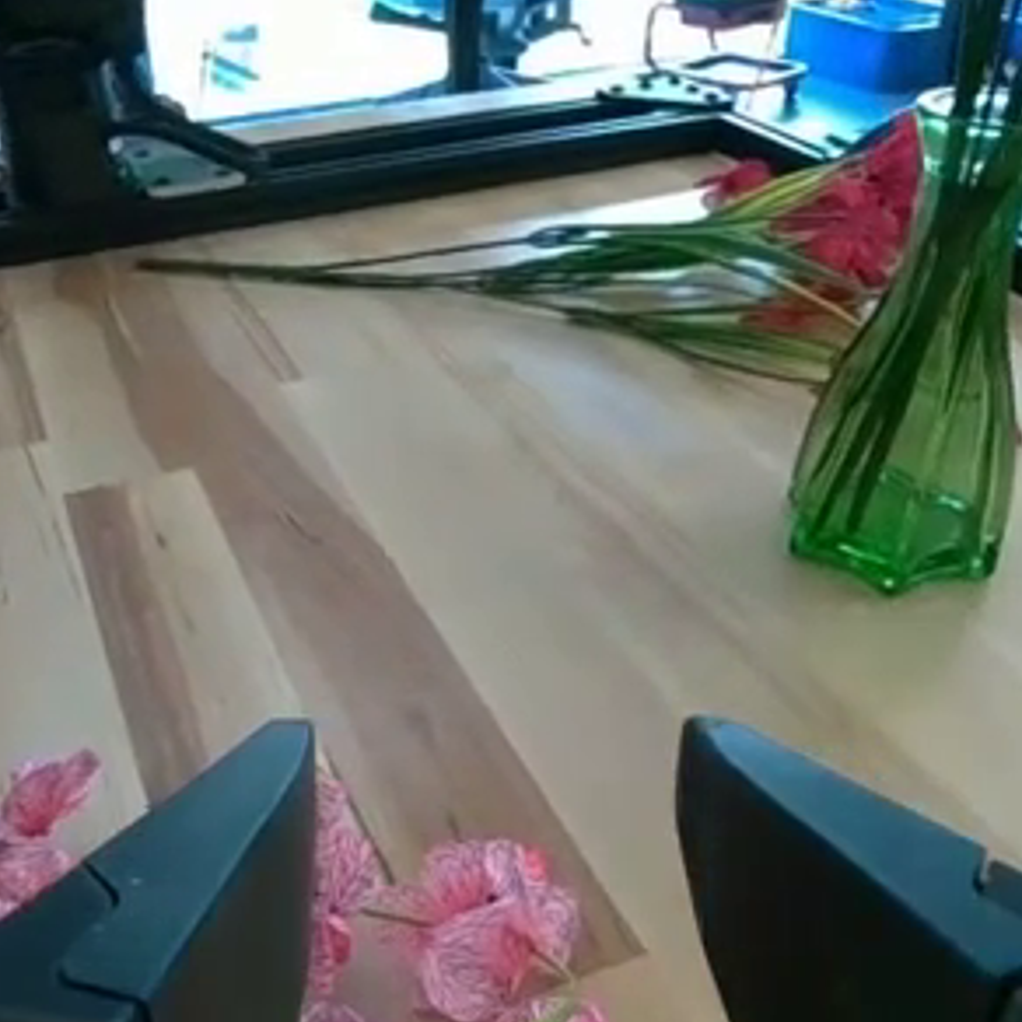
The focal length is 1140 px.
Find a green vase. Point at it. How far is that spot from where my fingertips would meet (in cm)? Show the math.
Where the fingertips would meet: pixel (518, 770), depth ≈ 10.9 cm
Green vase: pixel (901, 484), depth ≈ 31.4 cm
Ahead = object depth - fingertip depth = 31.4 - 10.9 = 20.5 cm
Right of the fingertips ≈ 12.6 cm
Down from the fingertips ≈ -4.4 cm
Total distance = sqrt(ahead^2 + right^2 + down^2) = sqrt(20.5^2 + 12.6^2 + (-4.4)^2) = 24.5 cm
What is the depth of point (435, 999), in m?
0.225
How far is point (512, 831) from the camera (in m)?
0.261
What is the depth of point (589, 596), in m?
0.329
